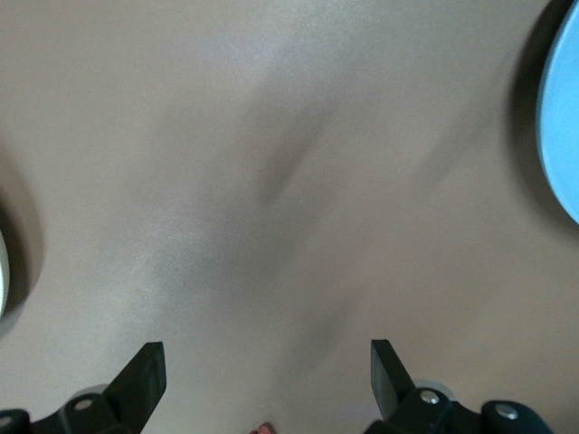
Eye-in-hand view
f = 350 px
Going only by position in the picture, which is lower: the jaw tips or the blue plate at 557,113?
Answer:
the jaw tips
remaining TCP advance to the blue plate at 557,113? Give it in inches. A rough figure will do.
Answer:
2 inches
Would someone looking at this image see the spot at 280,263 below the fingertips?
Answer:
no
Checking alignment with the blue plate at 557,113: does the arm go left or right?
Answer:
right
